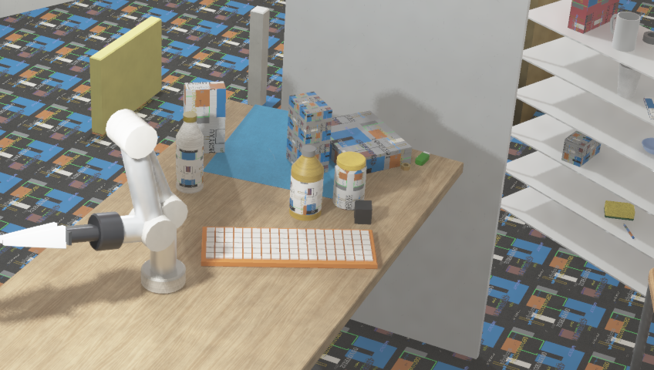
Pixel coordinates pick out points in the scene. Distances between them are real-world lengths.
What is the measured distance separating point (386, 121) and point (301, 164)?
2.643 feet

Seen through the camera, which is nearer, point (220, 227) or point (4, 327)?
point (4, 327)

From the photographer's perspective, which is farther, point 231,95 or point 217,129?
point 231,95

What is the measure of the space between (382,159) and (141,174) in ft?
2.532

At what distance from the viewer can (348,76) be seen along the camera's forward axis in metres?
3.615

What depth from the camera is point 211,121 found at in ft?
10.158

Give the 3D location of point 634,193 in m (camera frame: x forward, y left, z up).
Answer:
(4.154, -0.940, -0.027)

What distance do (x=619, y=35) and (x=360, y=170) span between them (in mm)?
1429

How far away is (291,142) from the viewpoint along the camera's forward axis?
3097 millimetres

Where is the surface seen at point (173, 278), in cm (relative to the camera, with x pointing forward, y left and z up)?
(264.3, 29.8, -18.2)

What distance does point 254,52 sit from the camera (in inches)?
196.60

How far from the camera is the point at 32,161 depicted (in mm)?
4666

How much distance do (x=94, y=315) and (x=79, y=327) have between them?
0.044 m

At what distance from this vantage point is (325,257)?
108.98 inches

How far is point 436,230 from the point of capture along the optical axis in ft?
12.209

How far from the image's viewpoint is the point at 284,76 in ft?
12.145

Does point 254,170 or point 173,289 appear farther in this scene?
point 254,170
